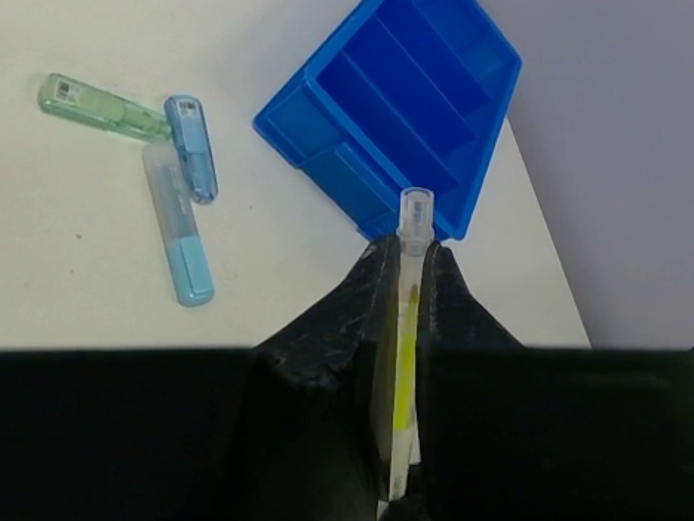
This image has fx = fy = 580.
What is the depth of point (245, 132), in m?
0.489
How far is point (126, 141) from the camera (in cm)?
40.7
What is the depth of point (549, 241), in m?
0.824
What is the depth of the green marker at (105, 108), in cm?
40.3
